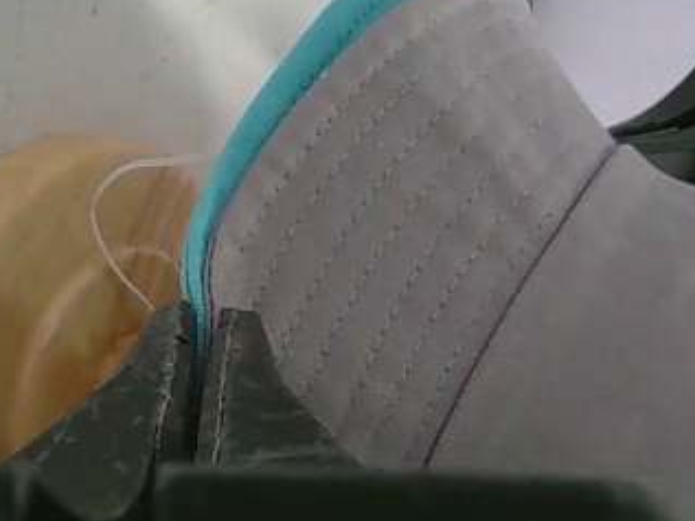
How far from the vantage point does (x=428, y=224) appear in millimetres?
158

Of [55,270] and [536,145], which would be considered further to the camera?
[55,270]

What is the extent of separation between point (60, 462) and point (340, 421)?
7.2cm

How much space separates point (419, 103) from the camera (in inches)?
6.45

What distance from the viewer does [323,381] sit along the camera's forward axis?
14.6cm

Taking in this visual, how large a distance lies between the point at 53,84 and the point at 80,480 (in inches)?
7.89

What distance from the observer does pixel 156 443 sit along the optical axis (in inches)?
3.40

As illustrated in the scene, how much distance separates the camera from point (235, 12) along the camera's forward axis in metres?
0.342

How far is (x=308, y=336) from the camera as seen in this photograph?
14.7 cm

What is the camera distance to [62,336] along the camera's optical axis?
236 mm

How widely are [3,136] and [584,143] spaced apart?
154mm

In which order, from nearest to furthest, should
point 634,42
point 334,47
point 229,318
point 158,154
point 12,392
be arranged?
1. point 229,318
2. point 334,47
3. point 12,392
4. point 158,154
5. point 634,42

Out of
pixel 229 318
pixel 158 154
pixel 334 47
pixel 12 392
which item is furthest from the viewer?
pixel 158 154

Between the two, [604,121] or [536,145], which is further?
[604,121]

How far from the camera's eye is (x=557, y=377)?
0.152m

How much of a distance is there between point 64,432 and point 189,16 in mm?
249

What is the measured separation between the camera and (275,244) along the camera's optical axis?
0.147 m

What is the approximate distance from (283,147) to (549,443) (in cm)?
6.7

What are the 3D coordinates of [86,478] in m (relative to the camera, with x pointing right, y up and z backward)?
(-0.023, -0.019, -0.075)

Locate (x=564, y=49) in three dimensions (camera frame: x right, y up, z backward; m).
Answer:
(0.236, 0.233, -0.972)

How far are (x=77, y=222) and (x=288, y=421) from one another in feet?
0.536

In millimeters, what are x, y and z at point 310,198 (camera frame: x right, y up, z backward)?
(-7, 11, -151)

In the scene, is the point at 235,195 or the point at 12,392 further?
the point at 12,392
